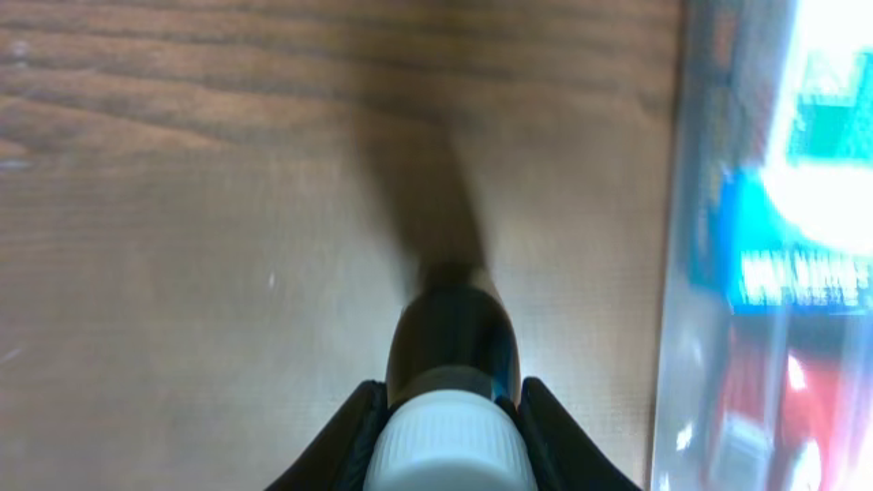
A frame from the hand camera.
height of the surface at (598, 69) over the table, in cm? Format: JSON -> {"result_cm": 0.0}
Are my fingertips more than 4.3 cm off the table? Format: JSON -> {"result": true}
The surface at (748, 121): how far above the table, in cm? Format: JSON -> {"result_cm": 4.0}
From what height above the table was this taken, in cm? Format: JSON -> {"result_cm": 17.8}
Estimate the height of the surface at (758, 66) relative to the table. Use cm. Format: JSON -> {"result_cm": 4.4}
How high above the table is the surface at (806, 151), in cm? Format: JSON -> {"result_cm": 5.3}
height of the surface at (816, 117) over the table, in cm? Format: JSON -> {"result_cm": 5.5}
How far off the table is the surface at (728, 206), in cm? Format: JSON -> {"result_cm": 2.9}
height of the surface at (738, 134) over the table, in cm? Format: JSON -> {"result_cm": 3.6}
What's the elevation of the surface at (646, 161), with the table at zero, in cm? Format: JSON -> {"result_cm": 0.0}
